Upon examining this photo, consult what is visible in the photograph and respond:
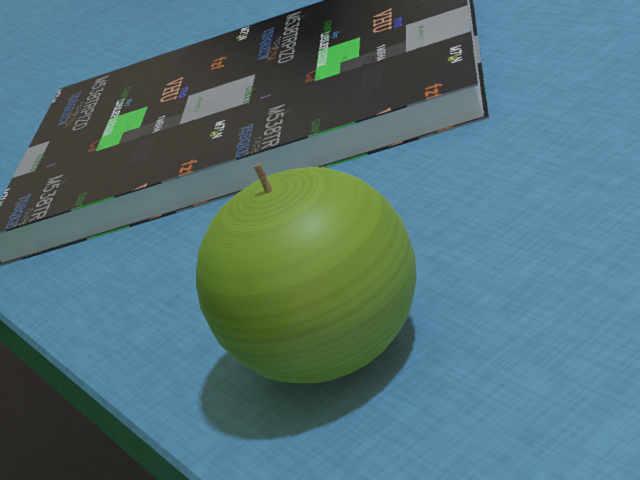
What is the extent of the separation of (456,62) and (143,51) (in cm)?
28.3

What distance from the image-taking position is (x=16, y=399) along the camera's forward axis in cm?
198.5

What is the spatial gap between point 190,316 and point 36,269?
118 mm

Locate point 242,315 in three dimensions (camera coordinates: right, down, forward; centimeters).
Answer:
(-2.4, 2.4, 40.2)

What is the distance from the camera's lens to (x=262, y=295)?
39.7 centimetres

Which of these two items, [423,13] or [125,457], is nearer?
[423,13]

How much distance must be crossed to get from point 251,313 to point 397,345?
0.204 feet

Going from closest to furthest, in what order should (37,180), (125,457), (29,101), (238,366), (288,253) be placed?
(288,253) → (238,366) → (37,180) → (29,101) → (125,457)

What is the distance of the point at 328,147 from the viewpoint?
56.6 centimetres

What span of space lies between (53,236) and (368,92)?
160mm

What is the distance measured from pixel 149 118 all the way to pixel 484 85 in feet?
0.570

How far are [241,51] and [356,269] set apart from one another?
0.307m

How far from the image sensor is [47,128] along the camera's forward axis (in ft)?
2.261

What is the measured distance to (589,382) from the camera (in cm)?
38.6

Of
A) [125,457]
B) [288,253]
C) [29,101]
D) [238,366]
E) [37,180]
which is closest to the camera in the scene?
[288,253]

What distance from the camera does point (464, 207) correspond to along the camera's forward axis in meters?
0.498

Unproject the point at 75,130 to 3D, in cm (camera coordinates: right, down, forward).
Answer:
(-12.7, -5.7, 67.1)

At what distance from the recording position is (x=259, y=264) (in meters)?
0.398

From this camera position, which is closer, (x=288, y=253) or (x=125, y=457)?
(x=288, y=253)

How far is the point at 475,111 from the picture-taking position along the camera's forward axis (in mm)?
554

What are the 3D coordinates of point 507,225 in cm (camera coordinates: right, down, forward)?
(6.9, -0.5, 47.6)

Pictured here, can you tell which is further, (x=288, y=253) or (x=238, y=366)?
(x=238, y=366)

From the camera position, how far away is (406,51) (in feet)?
1.971
